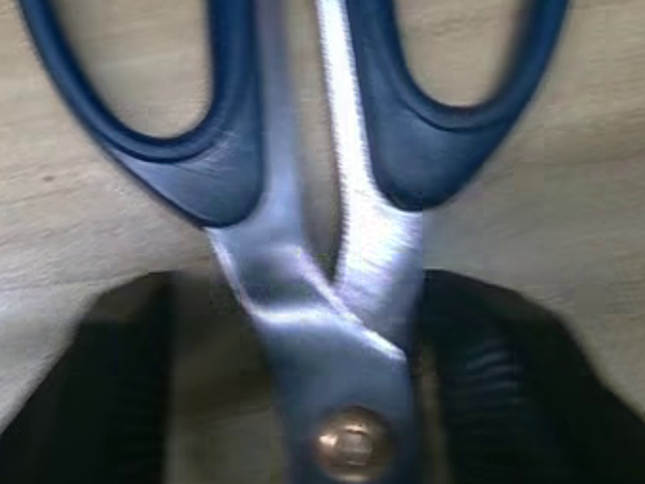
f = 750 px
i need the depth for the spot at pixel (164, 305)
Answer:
9.8 cm
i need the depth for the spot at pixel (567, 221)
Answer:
10.8 cm
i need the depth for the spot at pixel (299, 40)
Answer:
10.7 cm
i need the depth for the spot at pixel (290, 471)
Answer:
9.9 cm
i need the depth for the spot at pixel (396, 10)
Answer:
10.8 cm
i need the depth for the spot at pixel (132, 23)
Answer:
10.5 cm
